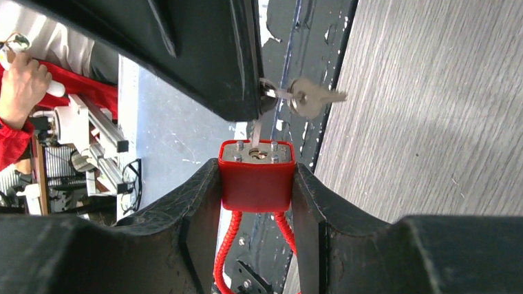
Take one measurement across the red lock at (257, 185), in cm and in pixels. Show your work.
Real span ≈ 3.1 cm
Edges: (257, 147), (257, 212)
Span in pixels = 212 − 147 = 65 px
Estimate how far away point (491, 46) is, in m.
0.190
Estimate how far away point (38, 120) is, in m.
0.841
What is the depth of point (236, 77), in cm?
9.5
